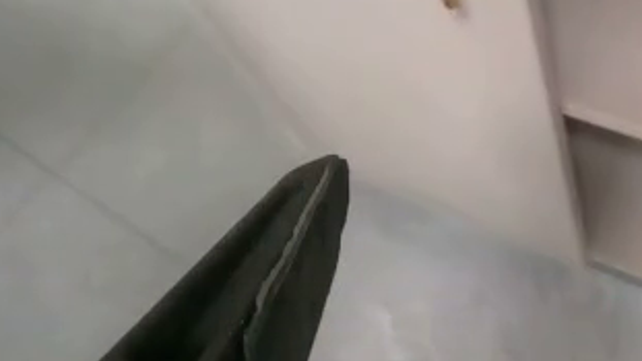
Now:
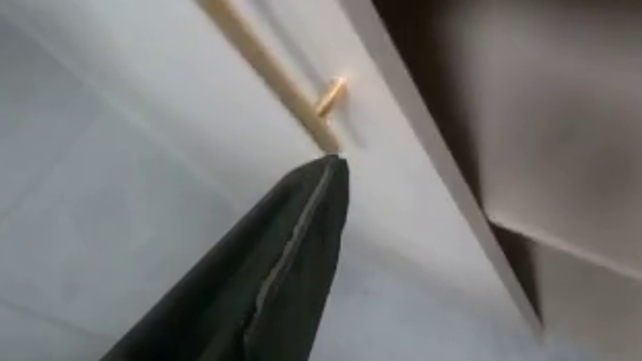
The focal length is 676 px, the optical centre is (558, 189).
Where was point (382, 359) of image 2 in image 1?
[426, 295]
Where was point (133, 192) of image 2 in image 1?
[208, 116]
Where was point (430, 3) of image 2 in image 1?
out of view
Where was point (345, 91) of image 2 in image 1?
out of view
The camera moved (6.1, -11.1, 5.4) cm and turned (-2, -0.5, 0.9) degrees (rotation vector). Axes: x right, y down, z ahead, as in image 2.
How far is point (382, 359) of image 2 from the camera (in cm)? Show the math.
Match in image 1: (426, 295)
Lens distortion: small
Without the rotation = (426, 295) rotated by (2, 0.5, -0.9) degrees = (434, 273)
Parallax in y = 273 - 359 = -86 px
Pixels from centre = 273 - 189 = 84 px
Depth = (focal length * move down - pixels from centre * move ahead) / parallax = (676 * (-11.1) - 84 * 5.4) / (-86) = (-7503.6 - 453.6) / (-86) = -7957.2 / (-86) = 92.5 cm
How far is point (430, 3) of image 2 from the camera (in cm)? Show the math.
Match in image 1: out of view, so can't triangulate
Depth by eye ≈ 61.0 cm
